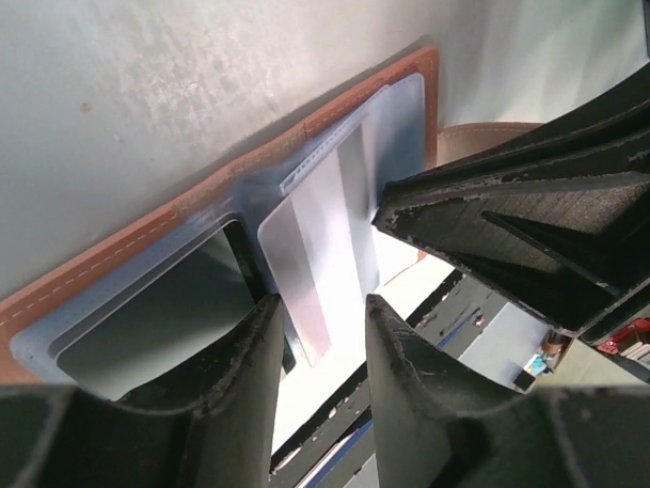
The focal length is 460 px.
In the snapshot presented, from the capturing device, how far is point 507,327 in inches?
18.79

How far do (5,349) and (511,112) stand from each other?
0.736 ft

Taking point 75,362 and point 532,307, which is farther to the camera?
point 532,307

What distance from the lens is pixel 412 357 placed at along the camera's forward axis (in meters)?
0.09

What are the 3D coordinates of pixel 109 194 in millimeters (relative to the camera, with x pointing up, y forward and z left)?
(11, 102, 48)

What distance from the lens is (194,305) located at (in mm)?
133

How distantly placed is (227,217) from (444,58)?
9.9 cm

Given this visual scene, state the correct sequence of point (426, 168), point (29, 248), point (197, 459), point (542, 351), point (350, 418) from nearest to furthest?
point (197, 459), point (29, 248), point (426, 168), point (350, 418), point (542, 351)

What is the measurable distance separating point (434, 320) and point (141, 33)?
25.6cm

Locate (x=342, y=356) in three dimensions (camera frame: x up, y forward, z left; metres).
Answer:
(-0.057, 0.235, -0.009)

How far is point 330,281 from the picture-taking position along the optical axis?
0.17m

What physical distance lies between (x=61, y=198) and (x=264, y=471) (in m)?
0.07

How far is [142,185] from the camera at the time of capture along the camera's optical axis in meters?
0.11

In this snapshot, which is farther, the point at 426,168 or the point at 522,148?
the point at 426,168

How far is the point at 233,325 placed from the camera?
15.0 centimetres

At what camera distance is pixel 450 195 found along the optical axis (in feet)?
0.49

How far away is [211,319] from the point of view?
0.14 metres

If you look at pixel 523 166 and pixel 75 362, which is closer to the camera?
pixel 75 362

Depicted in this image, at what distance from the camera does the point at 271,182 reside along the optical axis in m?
0.13

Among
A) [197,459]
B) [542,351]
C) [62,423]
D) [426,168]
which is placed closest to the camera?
[62,423]

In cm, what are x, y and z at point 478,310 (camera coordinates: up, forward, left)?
(-5.1, 34.9, -11.7)

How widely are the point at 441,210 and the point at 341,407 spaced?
15.7cm

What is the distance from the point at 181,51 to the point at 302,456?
0.24m
